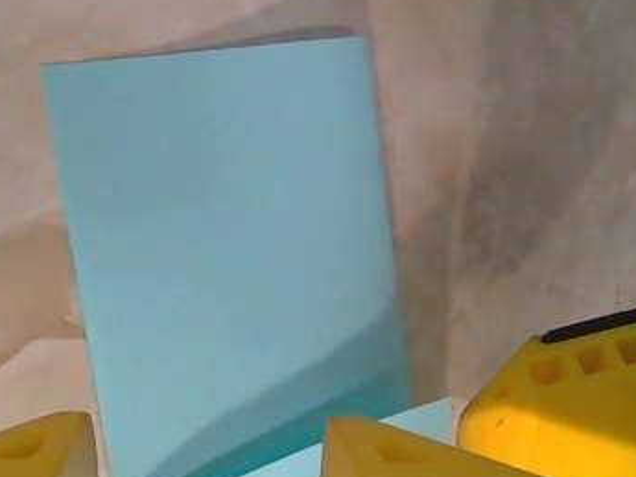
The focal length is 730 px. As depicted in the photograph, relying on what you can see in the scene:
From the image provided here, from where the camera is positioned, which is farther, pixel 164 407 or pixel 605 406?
pixel 605 406

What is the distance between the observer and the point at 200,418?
0.173 metres

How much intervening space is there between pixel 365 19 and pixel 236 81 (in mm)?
54

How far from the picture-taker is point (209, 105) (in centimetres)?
17.1

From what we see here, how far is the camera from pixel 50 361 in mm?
145

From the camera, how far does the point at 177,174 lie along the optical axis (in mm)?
166

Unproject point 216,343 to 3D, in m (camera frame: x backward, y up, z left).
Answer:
(-0.176, -0.025, 0.025)

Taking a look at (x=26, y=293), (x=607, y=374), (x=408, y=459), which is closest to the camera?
(x=408, y=459)

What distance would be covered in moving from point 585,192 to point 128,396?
21.9 cm

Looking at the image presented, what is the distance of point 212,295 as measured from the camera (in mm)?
175

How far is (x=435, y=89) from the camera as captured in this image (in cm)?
23.7

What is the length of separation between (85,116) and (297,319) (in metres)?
0.080

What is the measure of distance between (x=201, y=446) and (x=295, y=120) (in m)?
0.086

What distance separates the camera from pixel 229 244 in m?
0.177

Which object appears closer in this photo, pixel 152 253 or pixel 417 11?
pixel 152 253

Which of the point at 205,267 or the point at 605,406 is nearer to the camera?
the point at 205,267

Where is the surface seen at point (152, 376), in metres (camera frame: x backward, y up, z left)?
(-0.163, -0.031, 0.038)

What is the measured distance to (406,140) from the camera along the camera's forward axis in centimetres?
22.7

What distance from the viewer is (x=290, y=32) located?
0.190 m

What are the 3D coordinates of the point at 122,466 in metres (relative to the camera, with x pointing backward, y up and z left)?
(-0.158, -0.050, 0.043)

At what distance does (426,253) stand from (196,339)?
9.1 cm

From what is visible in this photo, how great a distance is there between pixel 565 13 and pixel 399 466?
0.259m

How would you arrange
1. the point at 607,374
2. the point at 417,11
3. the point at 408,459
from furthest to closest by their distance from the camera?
1. the point at 417,11
2. the point at 607,374
3. the point at 408,459
